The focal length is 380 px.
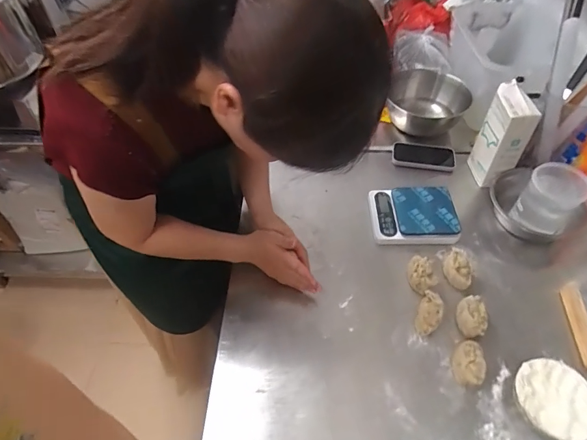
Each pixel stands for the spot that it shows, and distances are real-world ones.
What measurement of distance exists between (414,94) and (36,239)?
1505mm

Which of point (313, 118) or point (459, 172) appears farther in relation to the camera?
point (459, 172)

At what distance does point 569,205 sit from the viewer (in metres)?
0.701

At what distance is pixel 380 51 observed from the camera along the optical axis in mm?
346

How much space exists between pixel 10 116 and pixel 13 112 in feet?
0.065

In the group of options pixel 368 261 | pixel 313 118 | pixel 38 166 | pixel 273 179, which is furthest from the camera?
pixel 38 166

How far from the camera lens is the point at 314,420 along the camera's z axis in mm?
578

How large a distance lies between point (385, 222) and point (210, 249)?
36.0 centimetres

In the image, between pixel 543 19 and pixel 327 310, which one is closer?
pixel 327 310

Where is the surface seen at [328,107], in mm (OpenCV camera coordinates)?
(33, -104, 349)

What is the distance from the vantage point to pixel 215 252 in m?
0.692

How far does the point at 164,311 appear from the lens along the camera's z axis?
90.9cm

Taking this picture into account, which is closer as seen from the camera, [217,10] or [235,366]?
[217,10]

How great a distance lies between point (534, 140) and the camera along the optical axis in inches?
33.27

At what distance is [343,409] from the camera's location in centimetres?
58.6

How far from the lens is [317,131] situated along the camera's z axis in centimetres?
34.8

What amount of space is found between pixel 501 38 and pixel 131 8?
3.555 feet

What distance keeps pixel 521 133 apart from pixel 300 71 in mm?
614

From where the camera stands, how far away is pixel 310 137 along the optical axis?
1.141 ft

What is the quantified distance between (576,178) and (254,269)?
641 mm

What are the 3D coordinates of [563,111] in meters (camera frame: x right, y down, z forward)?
(0.541, -0.217, 0.763)

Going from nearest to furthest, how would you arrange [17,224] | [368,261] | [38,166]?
[368,261] → [38,166] → [17,224]

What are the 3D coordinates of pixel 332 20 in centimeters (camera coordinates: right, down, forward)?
(3.4, -17.7, 33.9)
